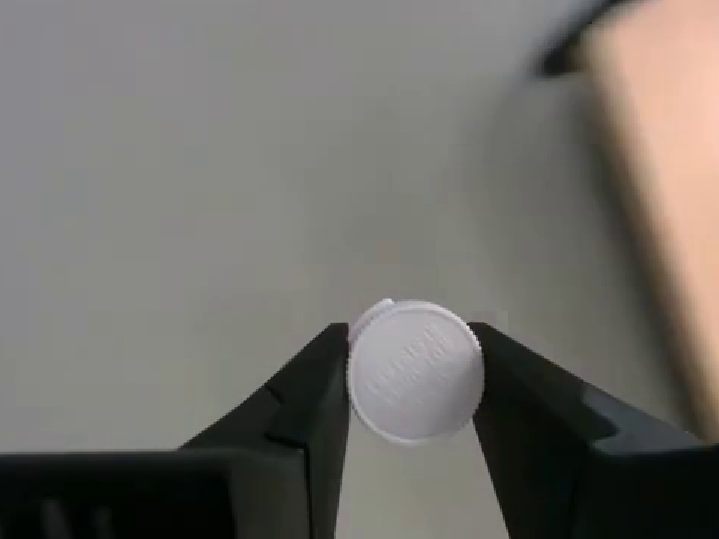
Query: the depth at the spot at (519,53)?
Result: 22.9 centimetres, roughly.
Query: the depth at the spot at (519,21)?
Result: 22.9 centimetres, roughly.
Query: the depth at the spot at (628,60)?
Result: 18.8 centimetres, roughly.
Query: the depth at the spot at (255,351)?
Result: 21.7 centimetres, roughly.
